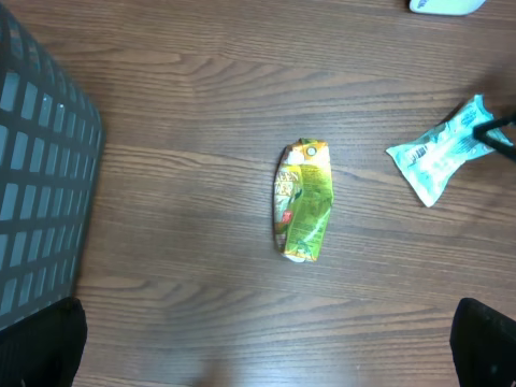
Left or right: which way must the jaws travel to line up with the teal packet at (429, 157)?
right
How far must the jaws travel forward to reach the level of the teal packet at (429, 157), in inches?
~13.1 inches
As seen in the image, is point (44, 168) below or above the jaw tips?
above
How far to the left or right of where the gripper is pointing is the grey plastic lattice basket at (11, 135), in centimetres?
left 16.7 centimetres
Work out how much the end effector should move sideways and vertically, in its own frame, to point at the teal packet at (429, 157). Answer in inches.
right 8.0 inches and down 2.9 inches
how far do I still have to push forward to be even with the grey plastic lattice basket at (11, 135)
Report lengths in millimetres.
~153 millimetres
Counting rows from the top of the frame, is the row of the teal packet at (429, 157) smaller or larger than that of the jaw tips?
smaller
